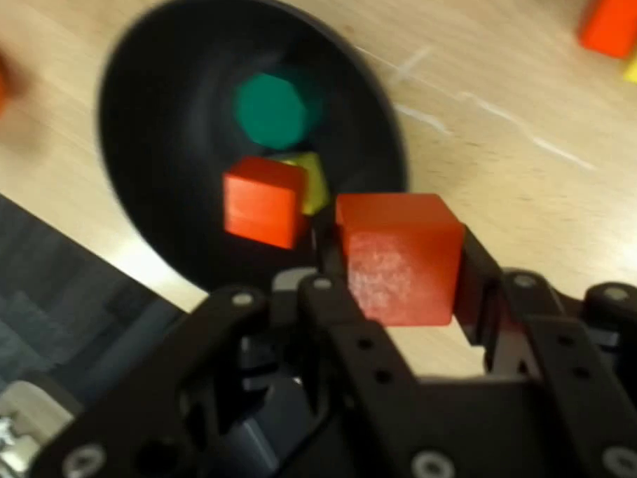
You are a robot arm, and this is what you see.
which is nearer, the green block at (271, 110) or the spot at (381, 431)
[a] the green block at (271, 110)
[b] the spot at (381, 431)
b

Depth check: which is nearer the camera, the spot at (40, 315) or the red block at (263, 202)?
[a] the spot at (40, 315)
[b] the red block at (263, 202)
b

Using depth, how far is the red block at (263, 202) from the spot at (600, 33)?
[a] 16.6 centimetres
[b] 8.5 centimetres
a

Where along the depth axis is the spot at (600, 33), counting from the camera?
[a] 71.0 centimetres
[b] 39.2 centimetres
[c] 128.6 centimetres
[d] 21.7 centimetres
d

